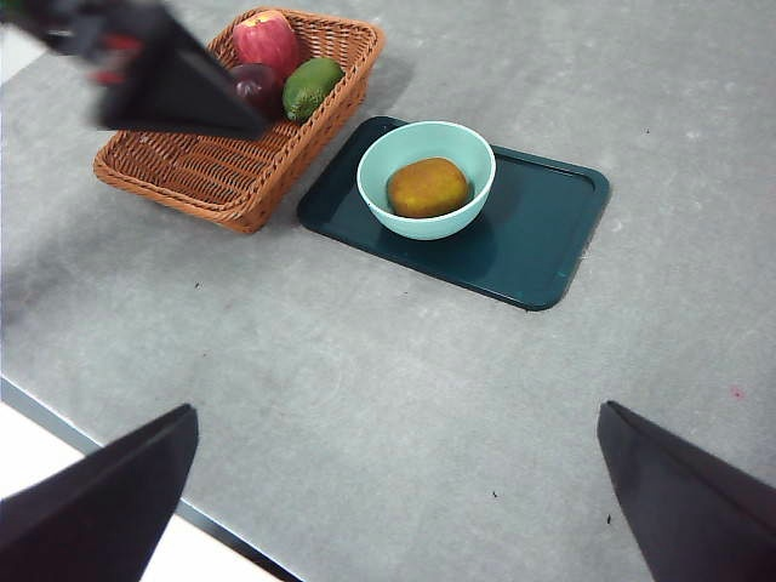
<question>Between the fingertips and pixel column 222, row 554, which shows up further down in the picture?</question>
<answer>pixel column 222, row 554</answer>
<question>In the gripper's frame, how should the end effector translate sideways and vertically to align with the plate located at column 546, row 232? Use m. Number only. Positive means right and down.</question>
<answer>0.132, 0.057</answer>
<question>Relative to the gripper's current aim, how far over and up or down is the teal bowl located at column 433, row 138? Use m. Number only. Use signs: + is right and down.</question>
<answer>0.033, -0.019</answer>
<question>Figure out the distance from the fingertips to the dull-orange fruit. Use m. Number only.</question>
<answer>0.371</answer>
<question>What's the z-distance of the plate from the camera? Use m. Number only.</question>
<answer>0.489</answer>
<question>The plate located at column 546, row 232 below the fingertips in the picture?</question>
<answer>no</answer>
